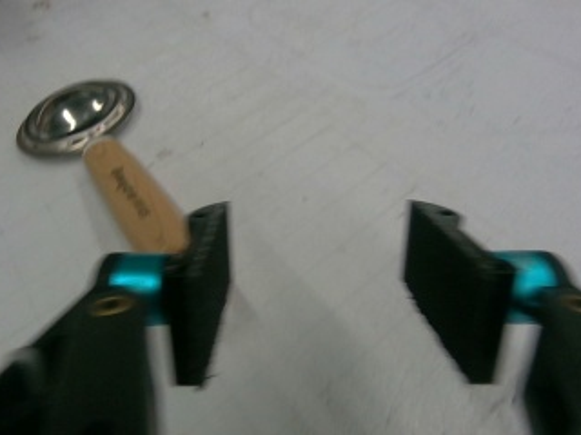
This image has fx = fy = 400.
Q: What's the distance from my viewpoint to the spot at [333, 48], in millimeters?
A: Around 260 mm.
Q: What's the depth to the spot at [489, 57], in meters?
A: 0.242 m, roughly.
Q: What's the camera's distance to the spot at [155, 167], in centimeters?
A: That's 21.0 cm.
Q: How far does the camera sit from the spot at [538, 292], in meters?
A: Close to 0.071 m.
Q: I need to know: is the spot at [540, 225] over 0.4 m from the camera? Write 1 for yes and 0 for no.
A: 0
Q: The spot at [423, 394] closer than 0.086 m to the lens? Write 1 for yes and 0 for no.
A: 0
